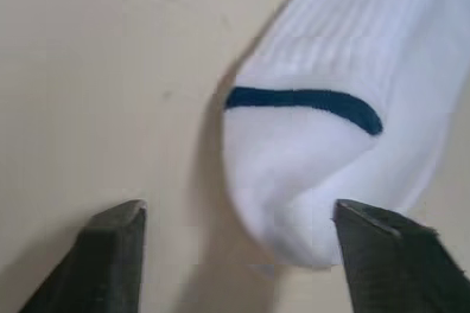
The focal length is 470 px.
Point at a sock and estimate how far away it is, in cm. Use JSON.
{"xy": [307, 101], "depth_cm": 11.2}
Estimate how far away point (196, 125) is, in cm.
11.7
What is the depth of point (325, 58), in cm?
12.8
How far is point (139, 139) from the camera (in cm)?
10.9
